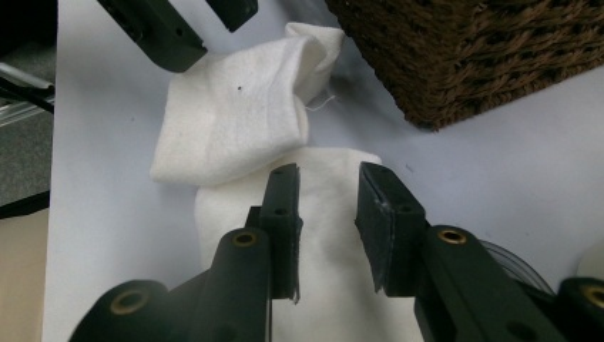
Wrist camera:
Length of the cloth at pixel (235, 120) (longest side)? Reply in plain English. That's around 8.4 cm.
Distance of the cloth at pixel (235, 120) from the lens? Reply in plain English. It's about 12.0 cm away.
